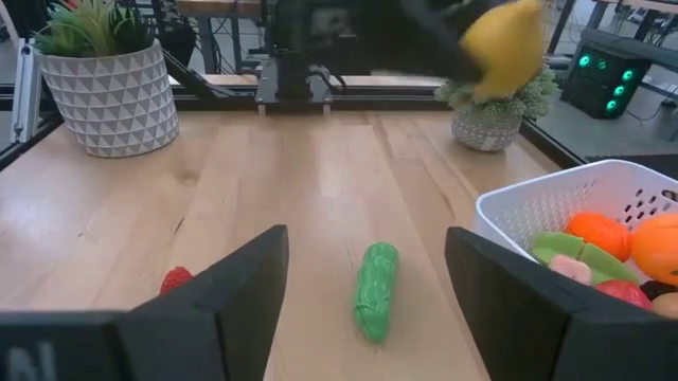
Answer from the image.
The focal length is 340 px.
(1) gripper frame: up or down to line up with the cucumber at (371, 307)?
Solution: down
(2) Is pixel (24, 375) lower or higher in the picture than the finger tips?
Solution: lower
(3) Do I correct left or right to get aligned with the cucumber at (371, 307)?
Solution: right
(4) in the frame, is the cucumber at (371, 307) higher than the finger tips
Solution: no
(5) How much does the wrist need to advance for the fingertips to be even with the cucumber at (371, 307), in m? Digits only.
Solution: 0.108
